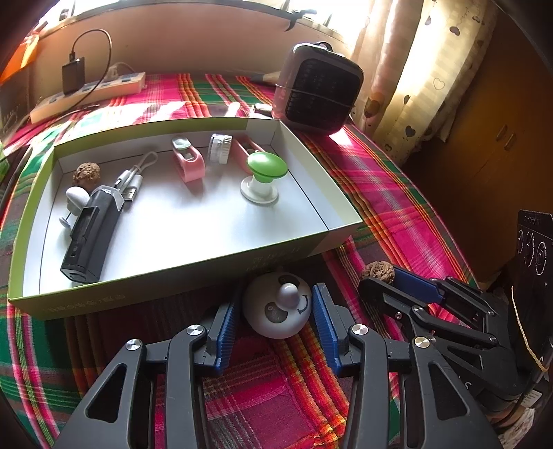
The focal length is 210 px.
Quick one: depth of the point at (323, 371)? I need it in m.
The depth is 0.113 m.
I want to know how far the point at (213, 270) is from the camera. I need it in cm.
Maybe 10.4 cm.
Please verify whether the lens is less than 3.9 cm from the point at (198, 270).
Nope
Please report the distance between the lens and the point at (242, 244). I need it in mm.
Close to 148 mm.
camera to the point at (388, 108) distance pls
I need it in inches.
Somewhere near 24.8 in.
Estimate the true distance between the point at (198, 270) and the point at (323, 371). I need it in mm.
Estimated: 98 mm.
